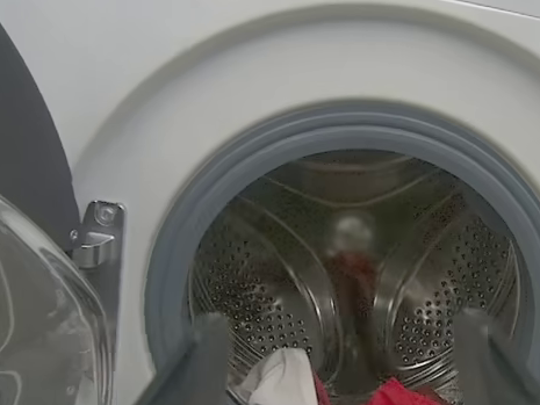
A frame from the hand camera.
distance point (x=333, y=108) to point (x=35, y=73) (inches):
8
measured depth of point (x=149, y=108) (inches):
17
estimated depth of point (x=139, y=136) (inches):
17
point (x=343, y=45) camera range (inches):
16
